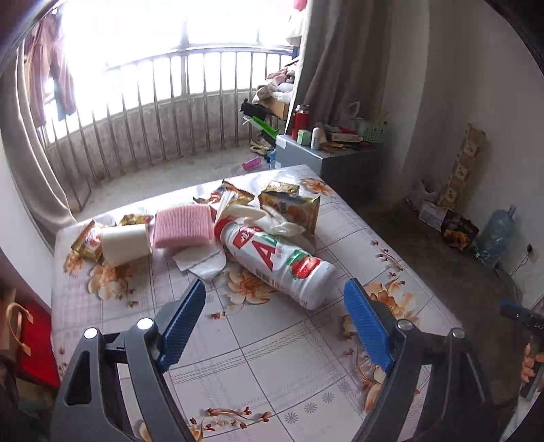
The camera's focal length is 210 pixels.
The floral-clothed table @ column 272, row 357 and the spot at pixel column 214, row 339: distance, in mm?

77 millimetres or so.

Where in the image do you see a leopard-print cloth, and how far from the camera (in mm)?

I can't see the leopard-print cloth here.

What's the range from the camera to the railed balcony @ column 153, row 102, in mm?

Roughly 1500 millimetres from the viewpoint.

